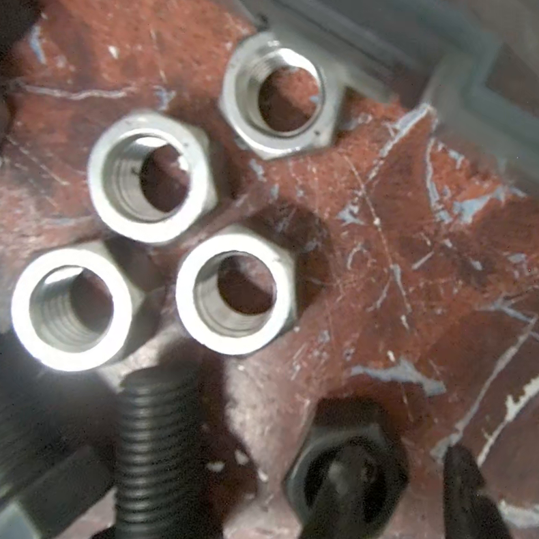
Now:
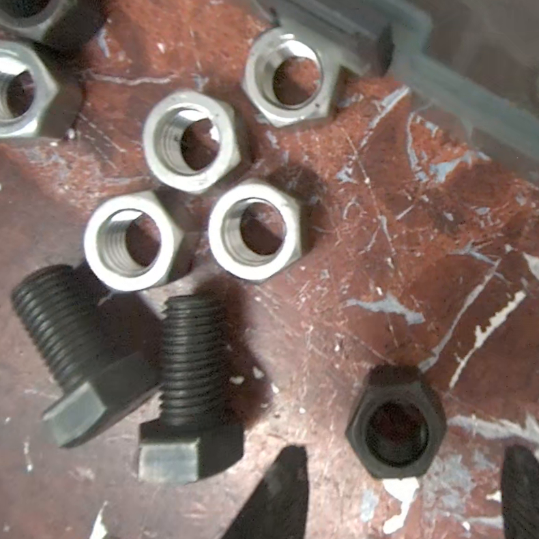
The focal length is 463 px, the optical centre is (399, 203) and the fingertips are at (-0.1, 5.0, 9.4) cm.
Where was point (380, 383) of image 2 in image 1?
[392, 468]
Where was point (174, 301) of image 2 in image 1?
[133, 382]
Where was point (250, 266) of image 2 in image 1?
[232, 337]
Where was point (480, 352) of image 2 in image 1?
[512, 426]
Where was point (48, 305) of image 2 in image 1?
out of view
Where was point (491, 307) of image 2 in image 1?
[526, 373]
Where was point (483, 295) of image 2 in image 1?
[516, 359]
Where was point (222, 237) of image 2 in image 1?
[195, 303]
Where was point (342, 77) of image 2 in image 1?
[347, 96]
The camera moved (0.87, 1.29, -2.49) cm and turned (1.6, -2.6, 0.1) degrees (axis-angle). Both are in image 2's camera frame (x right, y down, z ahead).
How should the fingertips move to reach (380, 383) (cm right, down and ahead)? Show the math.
Same point in image 1: (392, 468)
Lens distortion: small
With the camera's turn undone = (392, 468) rotated by (-1.6, 2.6, -0.1) degrees = (414, 486)
Parallax in y = 486 − 383 = 103 px
Pixels from centre = 486 − 203 = 283 px
Depth = (focal length × move down − pixels from centre × move ahead) ÷ parallax = (463 × 1.29 − 283 × (-2.49)) ÷ 103 = (597.27 − (-704.67)) ÷ 103 = 1301.94 ÷ 103 = 12.6 cm
Right of the camera ≈ -0.5 cm
Down from the camera ≈ 4.6 cm
From the fingertips = (right, down, depth) − fingertips = (-0.5, 4.6, 12.6) − (-0.1, 5.0, 9.4) = (-0.4, -0.4, 3.2) cm
Is that point where the fingertips would close? no
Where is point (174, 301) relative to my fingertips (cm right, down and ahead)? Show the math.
Same point in image 1: (133, 382)
Lens distortion: small
With the camera's turn undone = (133, 382) rotated by (-1.6, 2.6, -0.1) degrees = (158, 393)
Parallax in y = 393 − 301 = 92 px
Pixels from centre = 393 − 203 = 190 px
Depth = (focal length × move down − pixels from centre × move ahead) ÷ parallax = (463 × 1.29 − 190 × (-2.49)) ÷ 92 = (597.27 − (-473.1)) ÷ 92 = 1070.37 ÷ 92 = 11.6 cm
Right of the camera ≈ -5.6 cm
Down from the camera ≈ 2.3 cm
From the fingertips = (right, down, depth) − fingertips = (-5.6, 2.3, 11.6) − (-0.1, 5.0, 9.4) = (-5.5, -2.7, 2.2) cm
Is that point where the fingertips would close? no
